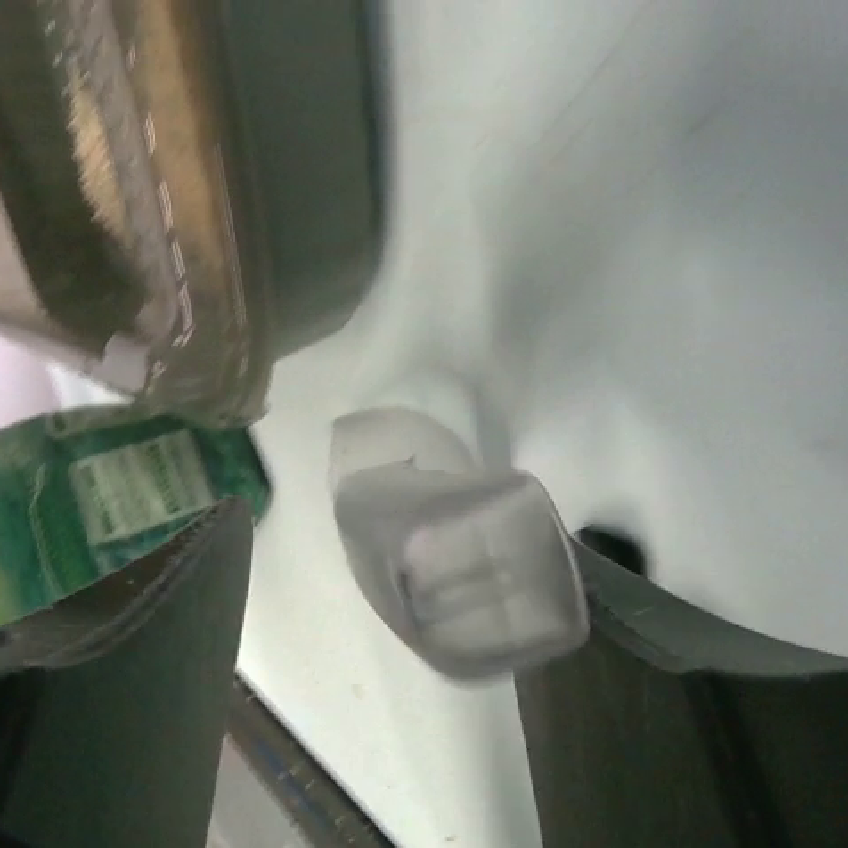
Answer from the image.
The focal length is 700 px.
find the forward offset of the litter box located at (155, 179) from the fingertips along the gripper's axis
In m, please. Around 0.085 m forward.
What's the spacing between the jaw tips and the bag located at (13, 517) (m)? About 0.268 m straight-line.
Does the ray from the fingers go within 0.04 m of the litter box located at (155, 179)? Nope
